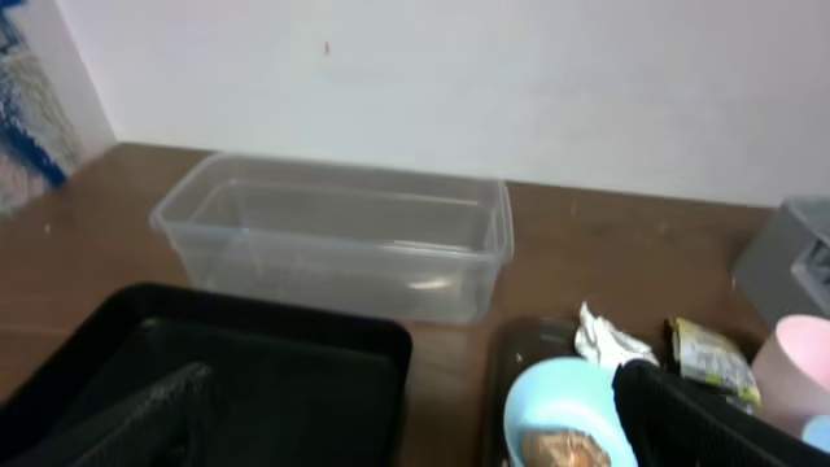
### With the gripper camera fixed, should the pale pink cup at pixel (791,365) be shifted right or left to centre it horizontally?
Left.

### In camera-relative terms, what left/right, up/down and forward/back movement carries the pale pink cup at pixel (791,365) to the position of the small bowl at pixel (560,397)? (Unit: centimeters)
Left: 14.5 centimetres, down: 4.0 centimetres and forward: 4.6 centimetres.

